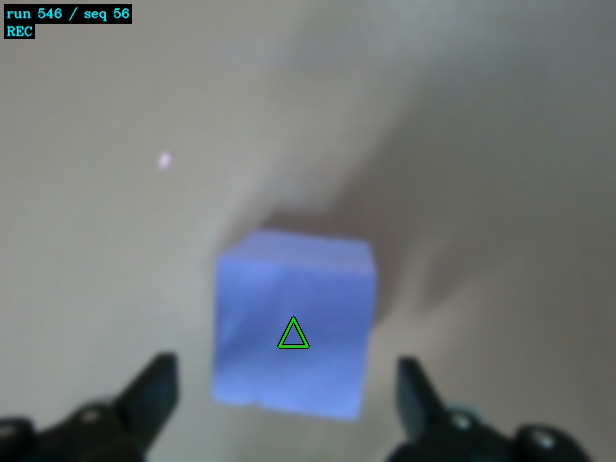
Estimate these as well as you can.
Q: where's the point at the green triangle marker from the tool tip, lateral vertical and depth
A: right: 4 mm, then up: 28 mm, then back: 23 mm
